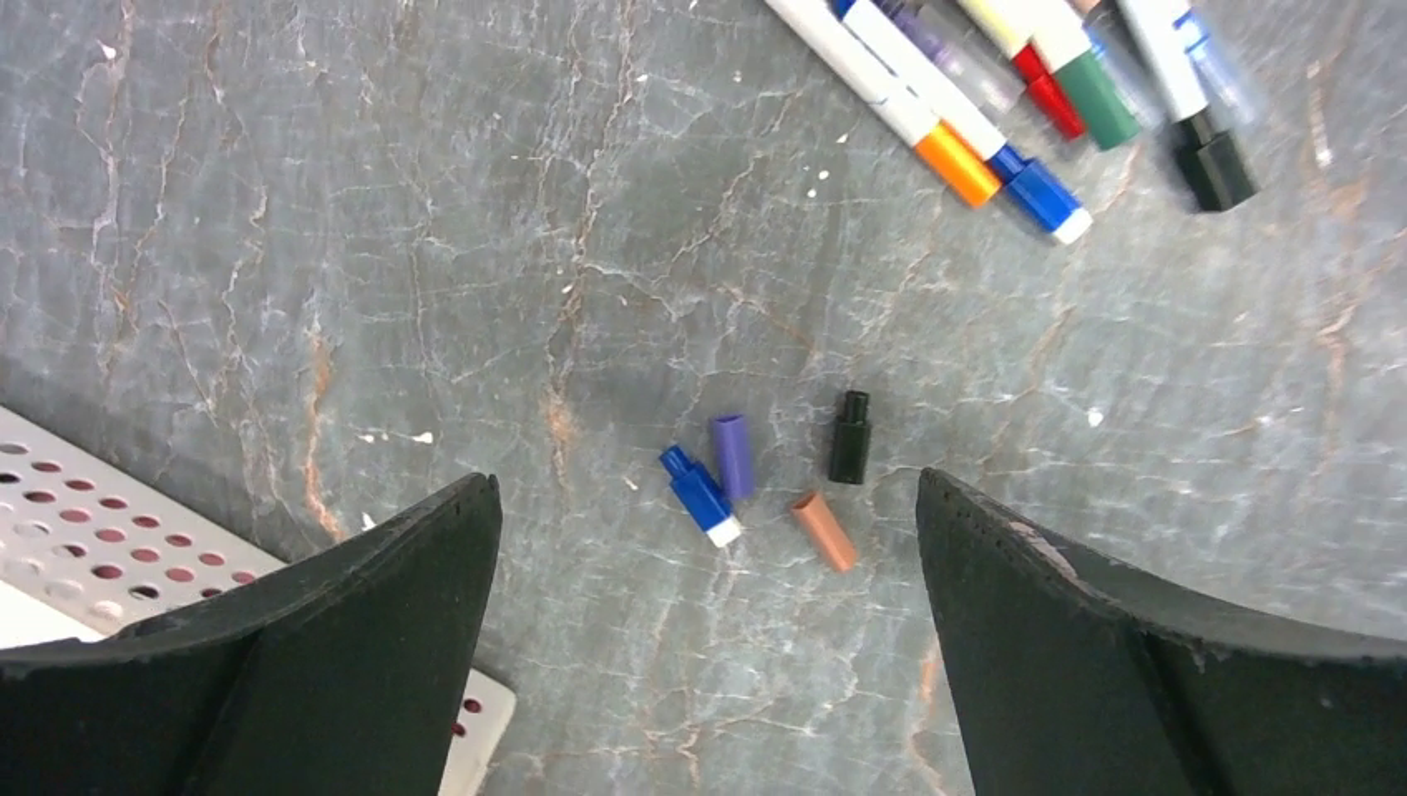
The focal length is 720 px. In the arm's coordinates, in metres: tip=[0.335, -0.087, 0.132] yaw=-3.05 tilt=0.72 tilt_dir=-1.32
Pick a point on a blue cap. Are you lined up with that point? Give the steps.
Blue cap: at (696, 488)
Spot straight below the gripper: (753, 391)
Gap right in the image ≈ -0.020 m
Gap up in the image ≈ -0.035 m
Image right, in the arm's axes = (cos(yaw), sin(yaw)) = (cos(-3.05), sin(-3.05)) = (-0.996, -0.091)
Image up, in the arm's axes = (-sin(yaw), cos(yaw)) = (0.091, -0.996)
Move = gap right × image right + gap up × image up = -0.020 × (-0.996, -0.091) + (-0.035) × (0.091, -0.996) = (0.017, 0.037) m
Target = tip + move = (0.335, -0.087) + (0.017, 0.037) = (0.352, -0.050) m
Length of the move = √(0.017² + 0.037²) = 0.041 m
Lined up (within 0.02 m)? 0.041 ≥ 0.02, so no
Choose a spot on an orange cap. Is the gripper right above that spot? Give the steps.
Orange cap: at (944, 153)
Spot straight below the gripper: (753, 391)
Gap right in the image ≈ 0.065 m
Gap up in the image ≈ 0.083 m
Image right, in the arm's axes = (cos(yaw), sin(yaw)) = (cos(-3.05), sin(-3.05)) = (-0.996, -0.091)
Image up, in the arm's axes = (-sin(yaw), cos(yaw)) = (0.091, -0.996)
Move = gap right × image right + gap up × image up = 0.065 × (-0.996, -0.091) + 0.083 × (0.091, -0.996) = (-0.057, -0.089) m
Target = tip + move = (0.335, -0.087) + (-0.057, -0.089) = (0.278, -0.176) m
Length of the move = √((-0.057)² + (-0.089)²) = 0.106 m
Lined up (within 0.02 m)? 0.106 ≥ 0.02, so no
